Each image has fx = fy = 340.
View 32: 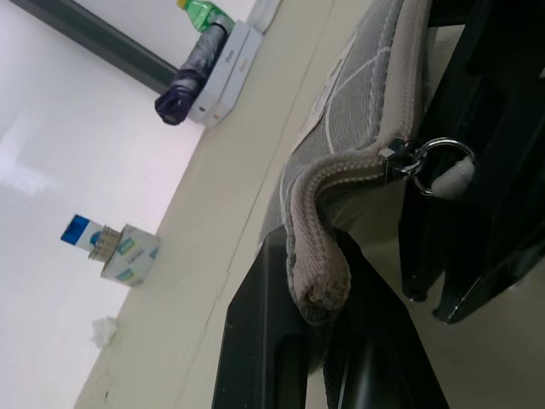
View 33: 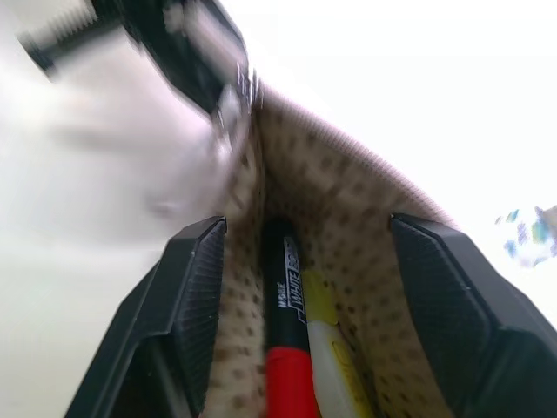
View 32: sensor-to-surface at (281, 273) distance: 2.5 inches
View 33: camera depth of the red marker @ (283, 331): 4.5 inches
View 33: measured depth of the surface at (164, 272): 2.7 inches
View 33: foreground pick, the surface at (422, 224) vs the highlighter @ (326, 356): the surface at (422, 224)
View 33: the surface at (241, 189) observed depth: 4.6 inches
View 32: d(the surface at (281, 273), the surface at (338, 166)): 1.0 inches
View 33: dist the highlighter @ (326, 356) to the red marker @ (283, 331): 0.7 inches
